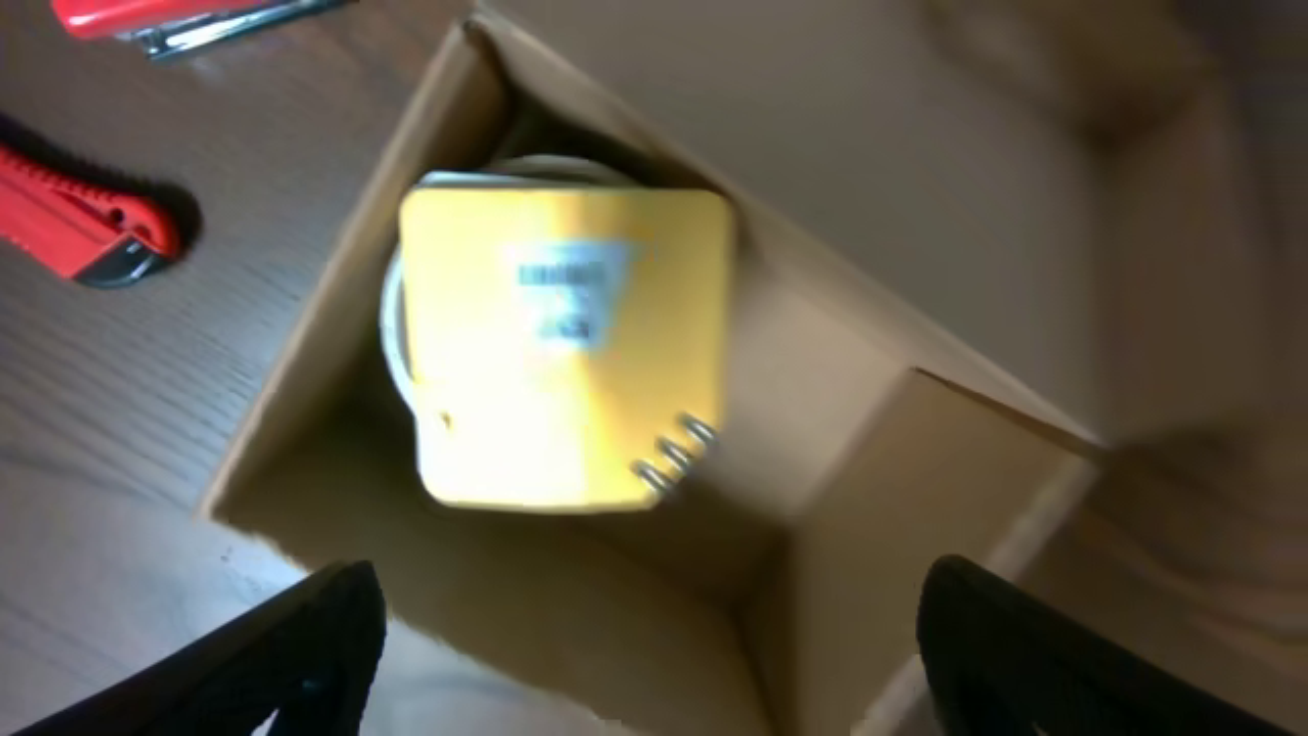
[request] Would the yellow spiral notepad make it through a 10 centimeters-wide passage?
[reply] yes
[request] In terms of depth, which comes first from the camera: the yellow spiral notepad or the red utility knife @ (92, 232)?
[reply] the yellow spiral notepad
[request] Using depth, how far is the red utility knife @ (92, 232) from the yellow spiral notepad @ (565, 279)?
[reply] 18 centimeters
